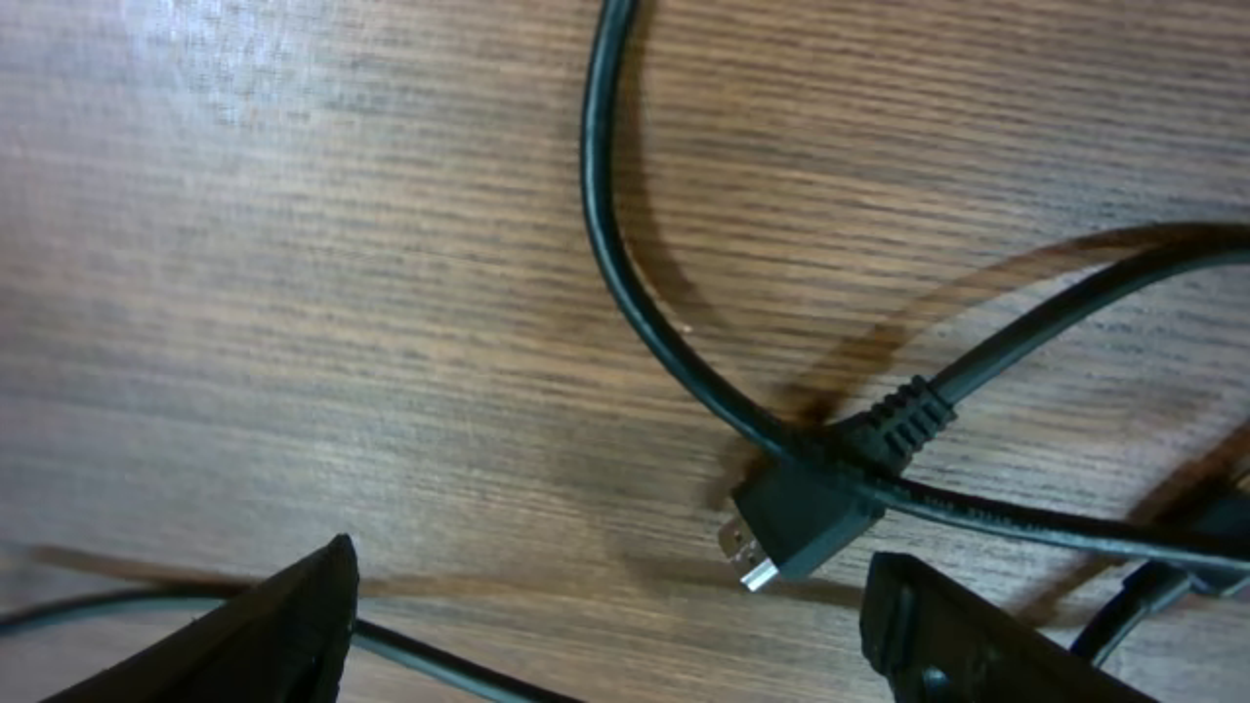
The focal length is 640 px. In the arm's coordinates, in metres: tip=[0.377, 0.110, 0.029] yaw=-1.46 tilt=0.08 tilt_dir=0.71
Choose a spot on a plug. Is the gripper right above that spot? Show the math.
Plug: pixel (795, 520)
Where the gripper would land: (627, 452)
Offset right in the image ≈ 0.032 m
Offset up in the image ≈ -0.005 m
Image right, in the arm's axes = (cos(yaw), sin(yaw)) = (cos(-1.46), sin(-1.46)) = (0.111, -0.994)
Image up, in the arm's axes = (-sin(yaw), cos(yaw)) = (0.994, 0.111)
Move = offset right × image right + offset up × image up = 0.032 × (0.111, -0.994) + (-0.005) × (0.994, 0.111) = (-0.001, -0.032) m
Target = tip + move = (0.377, 0.110) + (-0.001, -0.032) = (0.376, 0.078) m
Distance to move = √((-0.001)² + (-0.032)²) = 0.032 m
Lined up (within 0.02 m)? 0.032 ≥ 0.02, so no
